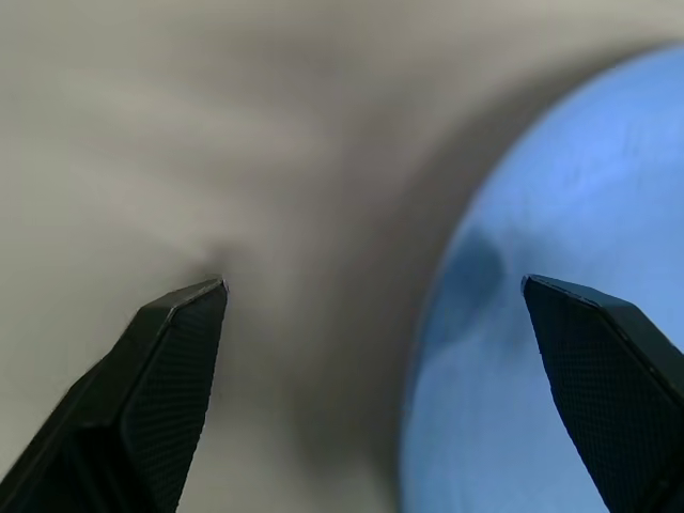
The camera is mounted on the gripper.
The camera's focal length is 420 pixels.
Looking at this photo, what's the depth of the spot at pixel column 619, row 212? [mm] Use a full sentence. In camera coordinates, the spot at pixel column 619, row 212 has a depth of 122 millimeters.
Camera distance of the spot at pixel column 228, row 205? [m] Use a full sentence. From where the picture was taken, the spot at pixel column 228, row 205 is about 0.107 meters away.
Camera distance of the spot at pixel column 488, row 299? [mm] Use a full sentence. Seen from the camera, the spot at pixel column 488, row 299 lies at a depth of 108 millimeters.
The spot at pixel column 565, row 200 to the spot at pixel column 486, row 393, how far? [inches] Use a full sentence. distance from the spot at pixel column 565, row 200 to the spot at pixel column 486, row 393 is roughly 2.3 inches
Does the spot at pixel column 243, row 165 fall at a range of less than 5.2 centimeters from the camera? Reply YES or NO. NO
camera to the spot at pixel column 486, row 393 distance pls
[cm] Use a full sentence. The distance from the camera to the spot at pixel column 486, row 393 is 10.5 centimeters.
